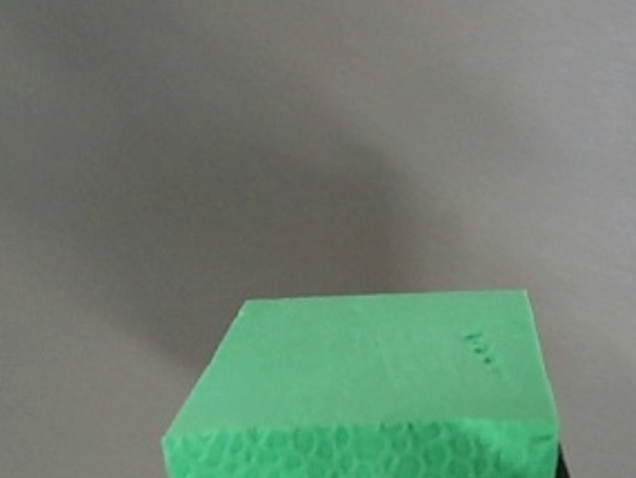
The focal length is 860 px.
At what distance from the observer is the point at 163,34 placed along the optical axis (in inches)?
9.87

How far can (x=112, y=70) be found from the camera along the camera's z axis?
10.04 inches

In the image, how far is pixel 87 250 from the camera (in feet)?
0.881

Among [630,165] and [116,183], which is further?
[116,183]

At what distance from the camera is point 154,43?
252mm

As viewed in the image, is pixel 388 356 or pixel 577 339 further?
pixel 577 339

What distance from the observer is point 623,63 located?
0.228m

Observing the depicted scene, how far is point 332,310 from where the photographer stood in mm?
169

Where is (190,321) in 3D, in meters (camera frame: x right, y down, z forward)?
(-0.037, 0.024, 0.268)

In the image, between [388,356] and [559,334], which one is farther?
[559,334]

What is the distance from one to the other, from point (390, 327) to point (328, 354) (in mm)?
15

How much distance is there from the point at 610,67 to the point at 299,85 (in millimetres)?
88

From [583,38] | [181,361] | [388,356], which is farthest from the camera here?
[181,361]

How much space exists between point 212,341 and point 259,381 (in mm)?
130

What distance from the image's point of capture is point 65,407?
281 millimetres

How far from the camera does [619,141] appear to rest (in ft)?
0.762

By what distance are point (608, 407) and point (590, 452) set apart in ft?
0.049

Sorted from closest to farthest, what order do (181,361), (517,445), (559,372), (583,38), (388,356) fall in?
1. (517,445)
2. (388,356)
3. (583,38)
4. (559,372)
5. (181,361)

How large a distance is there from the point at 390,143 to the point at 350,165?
0.044 feet

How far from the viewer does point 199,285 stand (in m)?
0.265

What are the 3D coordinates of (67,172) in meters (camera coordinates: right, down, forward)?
(-0.073, -0.020, 0.264)

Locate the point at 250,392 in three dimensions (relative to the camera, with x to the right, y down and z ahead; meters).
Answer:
(-0.010, 0.023, 0.136)

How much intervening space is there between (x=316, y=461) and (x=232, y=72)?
5.93 inches
